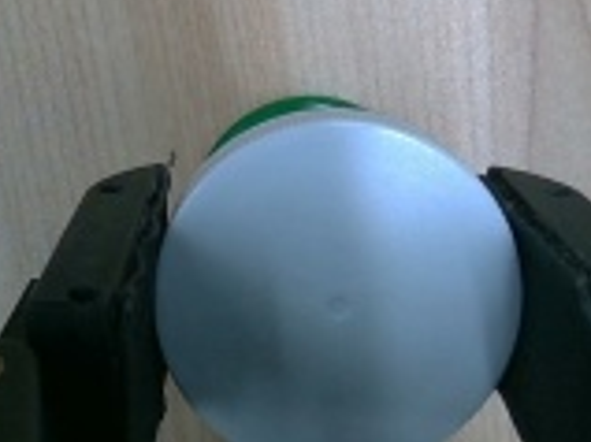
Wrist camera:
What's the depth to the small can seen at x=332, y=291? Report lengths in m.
0.080 meters.
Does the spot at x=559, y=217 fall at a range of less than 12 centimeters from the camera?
Yes.
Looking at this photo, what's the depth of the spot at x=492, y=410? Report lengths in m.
0.150 meters.
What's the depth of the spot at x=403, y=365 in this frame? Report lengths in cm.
8.2 centimeters.
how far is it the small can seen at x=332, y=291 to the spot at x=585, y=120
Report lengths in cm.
7.9 centimeters.
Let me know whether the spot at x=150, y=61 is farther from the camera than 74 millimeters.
Yes.
